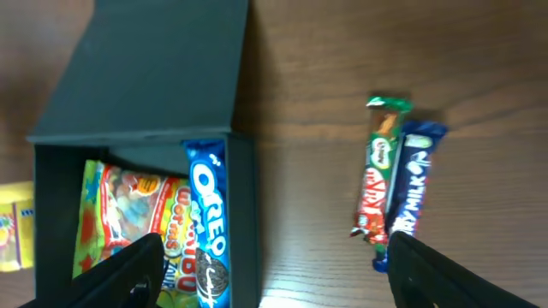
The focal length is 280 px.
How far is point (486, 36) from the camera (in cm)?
25.7
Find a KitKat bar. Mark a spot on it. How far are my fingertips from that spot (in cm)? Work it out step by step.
Where the fingertips would meet: at (270, 254), depth ~ 9.5 cm
KitKat bar: at (389, 108), depth ~ 25.5 cm
Forward = object depth - fingertip depth = 25.5 - 9.5 = 16.0 cm
Right of the fingertips ~ 10.8 cm
Down from the fingertips ~ -7.6 cm
Total distance = sqrt(forward**2 + right**2 + down**2) = sqrt(16.0**2 + 10.8**2 + (-7.6)**2) = 20.7 cm
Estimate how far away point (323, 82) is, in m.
0.286
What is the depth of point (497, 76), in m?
0.255
